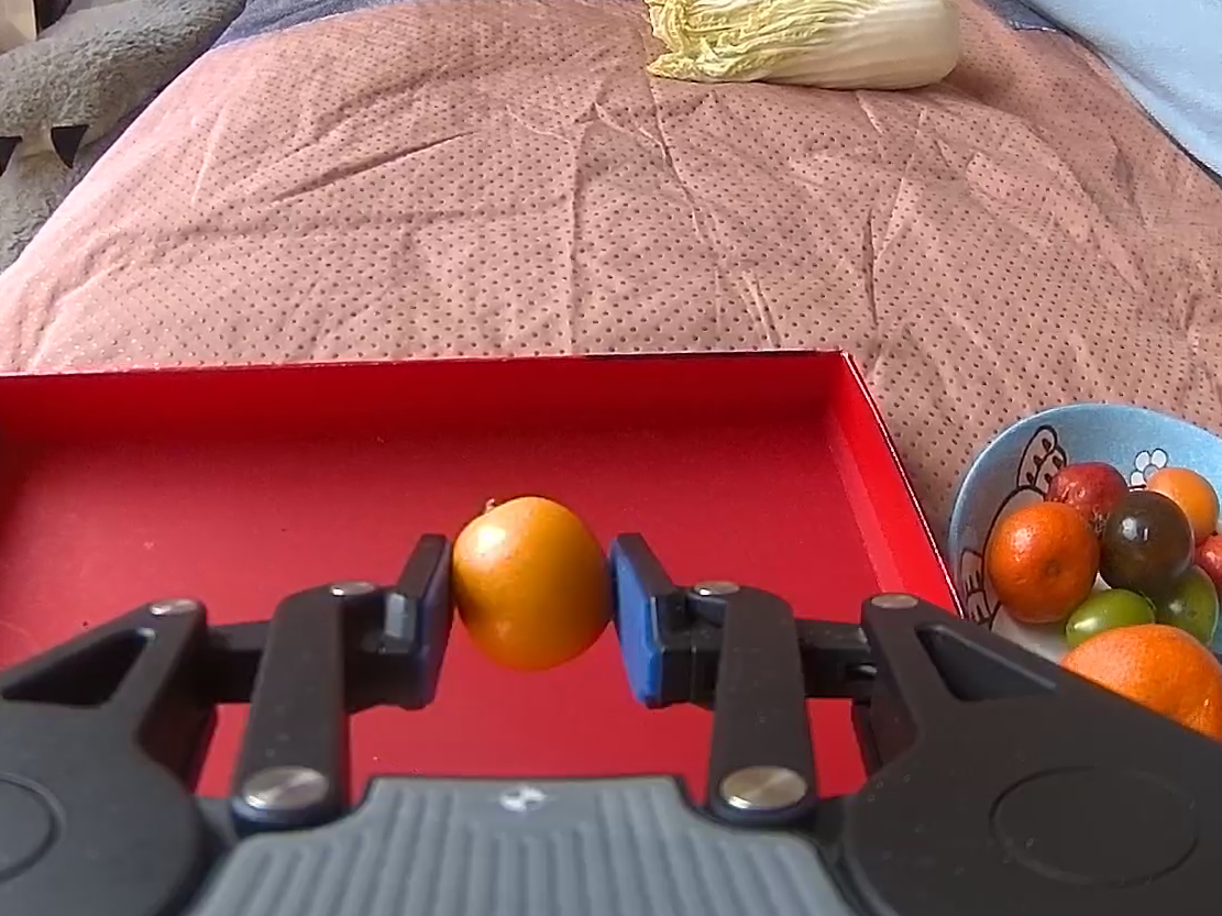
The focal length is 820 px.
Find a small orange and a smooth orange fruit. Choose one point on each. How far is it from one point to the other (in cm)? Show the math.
Small orange: pixel (1042, 559), depth ≈ 22.0 cm
Smooth orange fruit: pixel (528, 569), depth ≈ 13.6 cm
Offset in the image plane ≈ 16.8 cm
Depth offset = 22.0 - 13.6 = 8.4 cm
Straight-line distance = √(offset in the image plane² + depth offset²) = √(16.8² + 8.4²) = 18.8 cm
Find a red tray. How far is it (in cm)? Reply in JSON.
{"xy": [64, 499], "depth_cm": 26.1}
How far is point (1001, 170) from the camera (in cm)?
41.3
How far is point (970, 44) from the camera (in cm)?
51.9
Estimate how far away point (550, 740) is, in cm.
21.1
